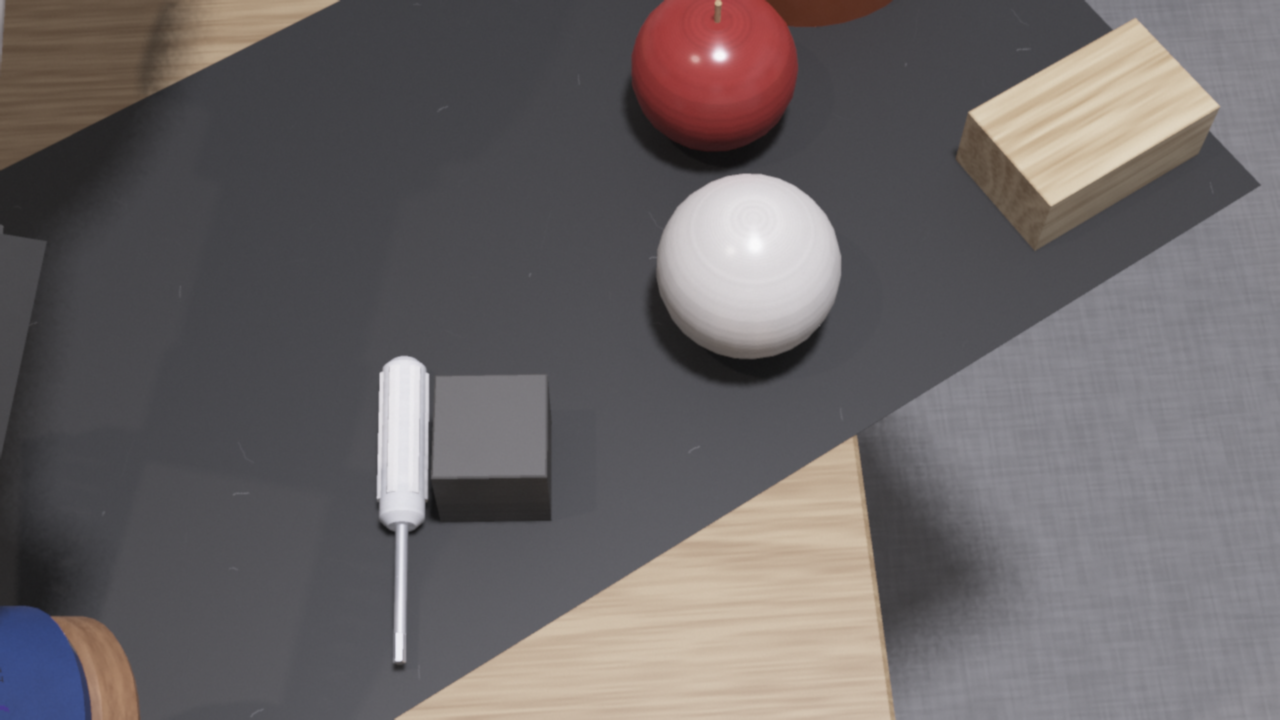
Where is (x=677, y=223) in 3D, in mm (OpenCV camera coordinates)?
(13, -48, 676)

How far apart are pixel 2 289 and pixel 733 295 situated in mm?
269

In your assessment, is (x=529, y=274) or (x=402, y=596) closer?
(x=402, y=596)

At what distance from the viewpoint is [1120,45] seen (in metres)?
0.737

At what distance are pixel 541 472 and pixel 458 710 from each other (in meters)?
0.086

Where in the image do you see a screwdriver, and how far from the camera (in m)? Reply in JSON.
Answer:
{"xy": [402, 470], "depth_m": 0.671}

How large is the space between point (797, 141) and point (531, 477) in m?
0.194

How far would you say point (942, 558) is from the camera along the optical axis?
1344 mm

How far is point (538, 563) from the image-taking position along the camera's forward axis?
673 millimetres

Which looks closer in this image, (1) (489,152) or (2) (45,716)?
(2) (45,716)

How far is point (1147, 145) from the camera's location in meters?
0.716

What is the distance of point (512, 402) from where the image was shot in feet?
2.160

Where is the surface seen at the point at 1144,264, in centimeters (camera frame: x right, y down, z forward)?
(38.5, -7.3, 145.6)

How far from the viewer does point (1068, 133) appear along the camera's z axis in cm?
71.8

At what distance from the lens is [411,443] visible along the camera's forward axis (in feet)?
2.220

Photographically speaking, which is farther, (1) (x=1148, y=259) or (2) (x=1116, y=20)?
(2) (x=1116, y=20)

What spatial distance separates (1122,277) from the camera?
1.450 metres

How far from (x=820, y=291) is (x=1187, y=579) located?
762mm
